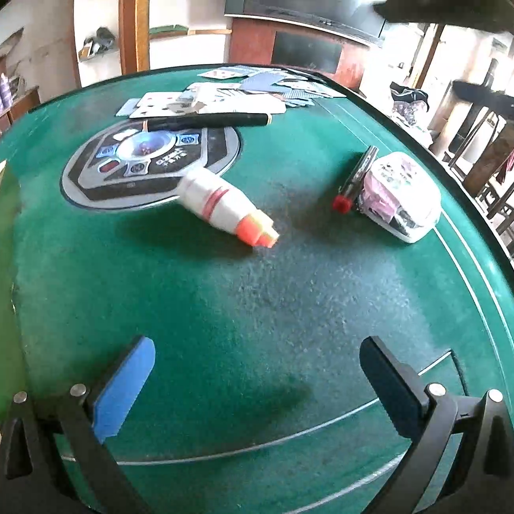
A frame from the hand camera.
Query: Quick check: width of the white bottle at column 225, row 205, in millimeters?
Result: 28 millimeters
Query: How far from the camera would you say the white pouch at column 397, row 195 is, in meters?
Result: 0.160 meters
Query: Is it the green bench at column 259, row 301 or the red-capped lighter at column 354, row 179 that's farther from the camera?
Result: the red-capped lighter
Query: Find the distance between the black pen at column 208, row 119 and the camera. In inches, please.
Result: 9.0 inches
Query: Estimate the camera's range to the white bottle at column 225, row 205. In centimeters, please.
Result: 14.4 centimeters
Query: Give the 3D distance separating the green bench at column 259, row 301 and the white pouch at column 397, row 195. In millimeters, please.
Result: 132 millimeters
